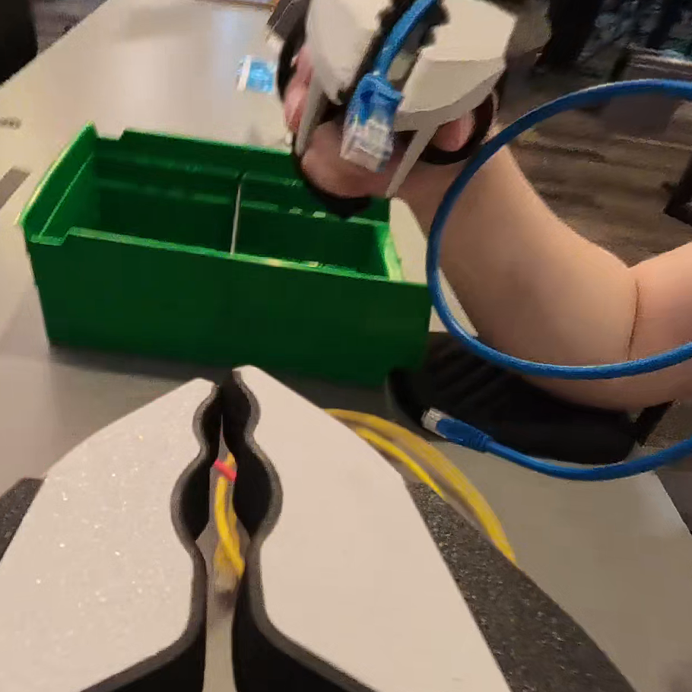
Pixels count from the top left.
Measure pixel (376,322) to pixel (379,677), straight line. Measure in cm.

39.0

What depth would a depth sensor at the camera report for pixel (455,564) (cm)?

8.3

Looking at this photo, is pixel (220,179) or pixel (376,322) farther from where the picture was taken?

pixel (220,179)

Out of pixel (624,660) and pixel (77,543), which is closer in?

pixel (77,543)

